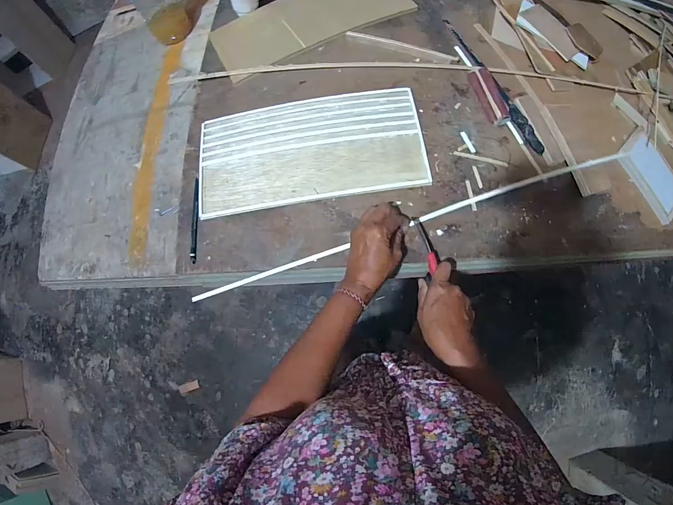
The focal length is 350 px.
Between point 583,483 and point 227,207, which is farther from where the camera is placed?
point 583,483

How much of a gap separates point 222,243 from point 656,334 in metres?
2.005

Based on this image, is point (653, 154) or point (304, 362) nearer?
point (304, 362)

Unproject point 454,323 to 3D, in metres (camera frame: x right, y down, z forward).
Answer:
(0.135, 0.081, 0.380)

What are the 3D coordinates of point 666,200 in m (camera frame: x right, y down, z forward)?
(0.609, -0.106, 0.427)

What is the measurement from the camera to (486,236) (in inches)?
18.16

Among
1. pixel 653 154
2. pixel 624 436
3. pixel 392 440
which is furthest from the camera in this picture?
pixel 624 436

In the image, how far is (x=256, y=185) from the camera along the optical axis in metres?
0.499

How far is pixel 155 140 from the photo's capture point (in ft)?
1.966

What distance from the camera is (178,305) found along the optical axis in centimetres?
141.8

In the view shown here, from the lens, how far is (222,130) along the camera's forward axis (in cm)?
51.9

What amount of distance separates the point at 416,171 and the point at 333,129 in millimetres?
138

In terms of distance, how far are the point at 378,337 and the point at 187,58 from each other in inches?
42.36

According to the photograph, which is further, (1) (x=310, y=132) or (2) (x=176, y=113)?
(2) (x=176, y=113)

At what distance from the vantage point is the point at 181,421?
133.6 centimetres

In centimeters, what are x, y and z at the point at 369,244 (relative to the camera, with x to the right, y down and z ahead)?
(3.9, -0.9, 41.9)

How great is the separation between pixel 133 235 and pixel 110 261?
7.5 cm

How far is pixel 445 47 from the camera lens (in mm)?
531

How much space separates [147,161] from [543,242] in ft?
2.317

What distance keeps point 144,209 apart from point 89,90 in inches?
17.15

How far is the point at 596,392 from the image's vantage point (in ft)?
3.842

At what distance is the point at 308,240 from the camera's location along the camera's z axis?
478 mm

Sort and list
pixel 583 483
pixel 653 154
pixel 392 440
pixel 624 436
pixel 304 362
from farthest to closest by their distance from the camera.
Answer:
pixel 624 436 → pixel 583 483 → pixel 653 154 → pixel 304 362 → pixel 392 440
